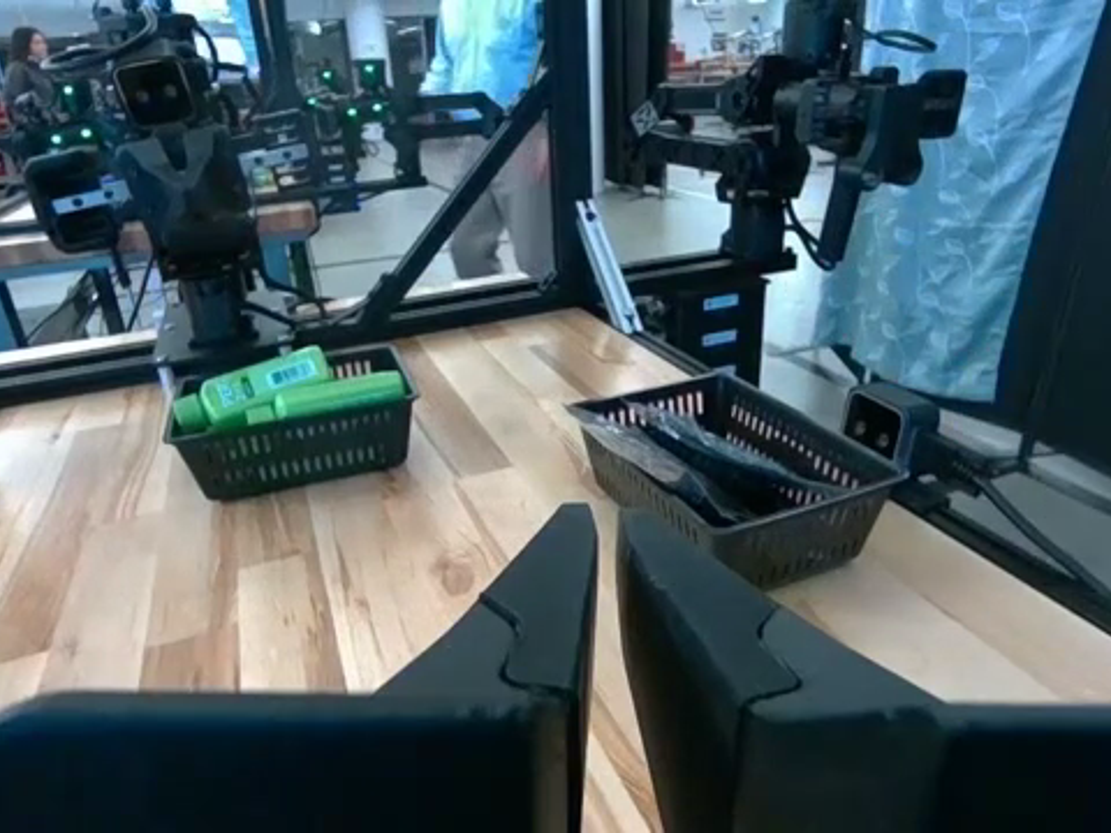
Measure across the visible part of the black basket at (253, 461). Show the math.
True span ≈ 14.8 cm
Opposite edges: (176, 448), (414, 399)
Apparent span = √((414 - 176)² + (448 - 399)²) = 243 px
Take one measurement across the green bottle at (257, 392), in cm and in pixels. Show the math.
True span ≈ 10.0 cm
Opposite edges: (177, 418), (329, 370)
Apparent span = √((329 - 177)² + (418 - 370)²) = 159 px
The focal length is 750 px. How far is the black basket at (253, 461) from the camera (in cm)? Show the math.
Distance from the camera = focal length · true span / apparent span = 750 · 14.8 / 243 = 45.7 cm
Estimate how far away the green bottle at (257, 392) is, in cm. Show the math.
Distance from the camera = focal length · true span / apparent span = 750 · 10.0 / 159 = 47.2 cm
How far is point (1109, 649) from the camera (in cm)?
31.6
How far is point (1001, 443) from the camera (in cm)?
212.5
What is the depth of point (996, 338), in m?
2.145
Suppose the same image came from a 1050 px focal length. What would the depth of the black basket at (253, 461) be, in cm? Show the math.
Distance from the camera = focal length · true span / apparent span = 1050 · 14.8 / 243 = 64.0 cm
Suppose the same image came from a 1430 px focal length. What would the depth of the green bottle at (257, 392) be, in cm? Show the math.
Distance from the camera = focal length · true span / apparent span = 1430 · 10.0 / 159 = 89.9 cm
